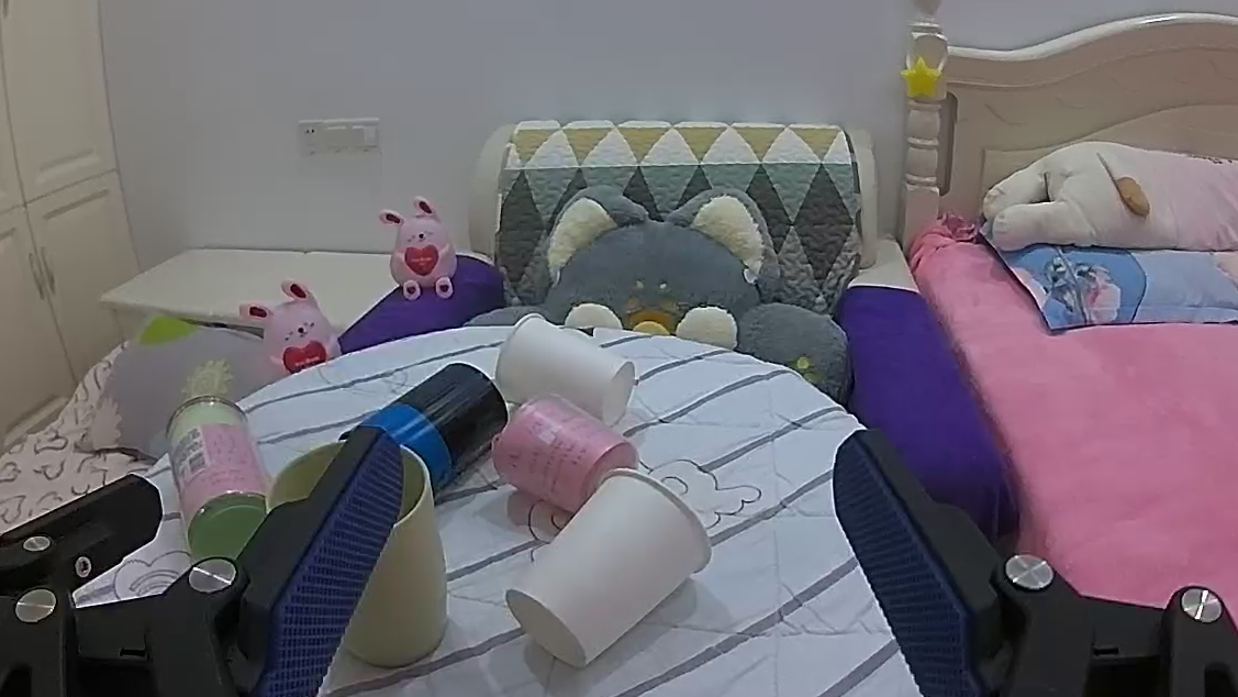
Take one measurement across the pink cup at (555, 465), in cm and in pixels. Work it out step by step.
Actual span: about 6.4 cm
Endpoints: (533, 501), (589, 414)
Span in the image = sqrt((589 - 533)^2 + (501 - 414)^2) = 103 px
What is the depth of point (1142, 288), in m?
0.865
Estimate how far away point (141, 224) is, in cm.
175.3
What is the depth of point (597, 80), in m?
1.328
